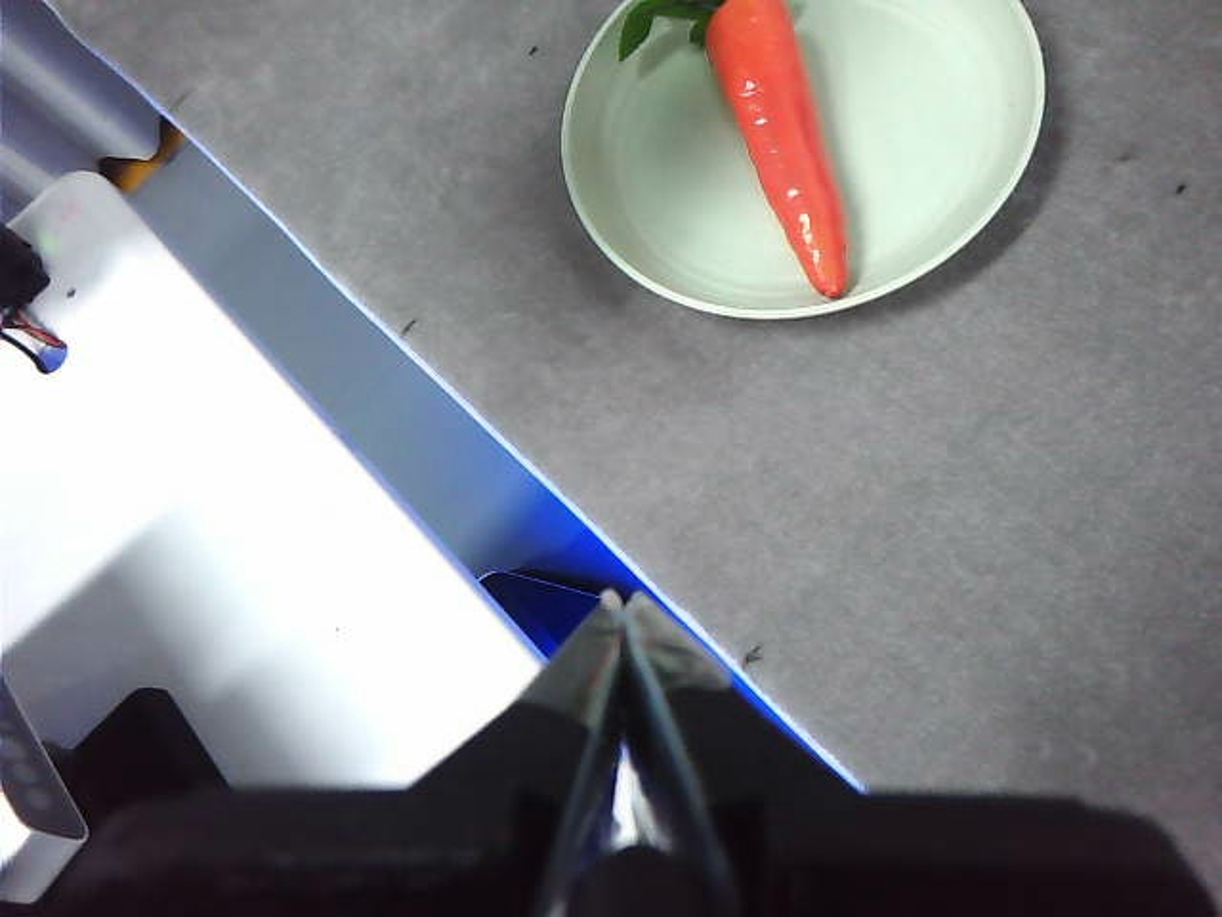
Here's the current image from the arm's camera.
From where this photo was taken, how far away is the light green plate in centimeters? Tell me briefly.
About 37.0 cm.
